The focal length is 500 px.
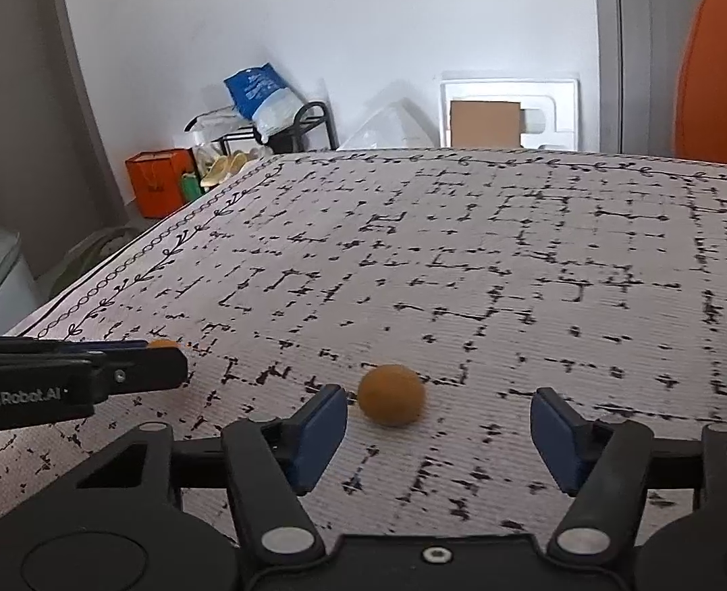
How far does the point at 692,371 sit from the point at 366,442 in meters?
0.142

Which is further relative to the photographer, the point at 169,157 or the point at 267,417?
the point at 169,157

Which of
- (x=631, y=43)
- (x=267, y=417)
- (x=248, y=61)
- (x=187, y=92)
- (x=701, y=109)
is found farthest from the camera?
(x=187, y=92)

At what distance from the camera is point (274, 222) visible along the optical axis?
38.6 centimetres

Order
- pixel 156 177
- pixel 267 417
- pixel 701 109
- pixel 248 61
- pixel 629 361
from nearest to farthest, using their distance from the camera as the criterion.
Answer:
pixel 629 361 < pixel 267 417 < pixel 701 109 < pixel 248 61 < pixel 156 177

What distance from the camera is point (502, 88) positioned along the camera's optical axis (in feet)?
4.893

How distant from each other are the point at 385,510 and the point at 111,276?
0.305m

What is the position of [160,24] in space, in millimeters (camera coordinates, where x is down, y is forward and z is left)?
(-1222, 1964, 986)

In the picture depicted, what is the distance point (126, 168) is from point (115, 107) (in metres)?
0.340

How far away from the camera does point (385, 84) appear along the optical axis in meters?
1.706

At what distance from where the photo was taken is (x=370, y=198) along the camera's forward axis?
0.388 meters

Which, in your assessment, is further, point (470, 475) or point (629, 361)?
point (629, 361)

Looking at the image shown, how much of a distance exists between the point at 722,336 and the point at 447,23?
5.177ft

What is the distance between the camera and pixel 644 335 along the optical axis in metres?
0.204

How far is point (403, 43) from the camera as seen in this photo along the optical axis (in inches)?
62.39

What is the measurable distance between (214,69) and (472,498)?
2227mm

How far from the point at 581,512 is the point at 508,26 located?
1.640 meters

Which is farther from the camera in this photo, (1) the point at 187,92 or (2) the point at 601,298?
(1) the point at 187,92

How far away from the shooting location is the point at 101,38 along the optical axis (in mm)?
2160

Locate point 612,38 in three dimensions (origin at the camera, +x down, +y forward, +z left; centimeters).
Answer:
(-77.9, 123.7, -72.6)

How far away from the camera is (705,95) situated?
1.447 feet

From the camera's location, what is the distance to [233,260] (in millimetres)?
348

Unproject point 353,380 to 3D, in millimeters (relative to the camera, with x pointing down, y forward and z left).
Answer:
(38, 225, 5)
